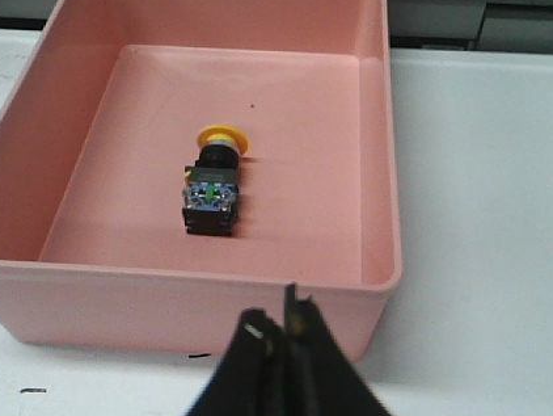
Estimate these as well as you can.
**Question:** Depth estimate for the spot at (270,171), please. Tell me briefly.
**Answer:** Looks like 0.492 m.

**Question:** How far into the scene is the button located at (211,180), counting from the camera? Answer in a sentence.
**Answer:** The button located at (211,180) sits about 0.442 m away.

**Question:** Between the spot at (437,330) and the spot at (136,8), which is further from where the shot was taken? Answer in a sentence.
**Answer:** The spot at (136,8) is further.

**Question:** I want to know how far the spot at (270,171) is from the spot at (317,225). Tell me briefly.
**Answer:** ~0.062 m

